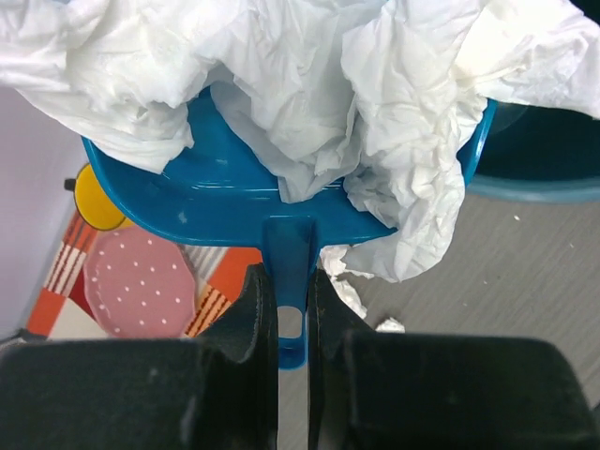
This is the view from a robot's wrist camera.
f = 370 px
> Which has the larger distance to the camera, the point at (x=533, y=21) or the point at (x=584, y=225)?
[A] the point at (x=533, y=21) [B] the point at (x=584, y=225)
[B]
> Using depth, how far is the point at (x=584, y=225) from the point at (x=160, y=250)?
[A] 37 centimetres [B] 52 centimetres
[B]
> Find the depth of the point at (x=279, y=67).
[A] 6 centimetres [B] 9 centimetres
[B]
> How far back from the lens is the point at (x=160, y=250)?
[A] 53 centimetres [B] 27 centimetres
[A]
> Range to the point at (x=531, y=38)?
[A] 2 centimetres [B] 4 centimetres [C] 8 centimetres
[C]
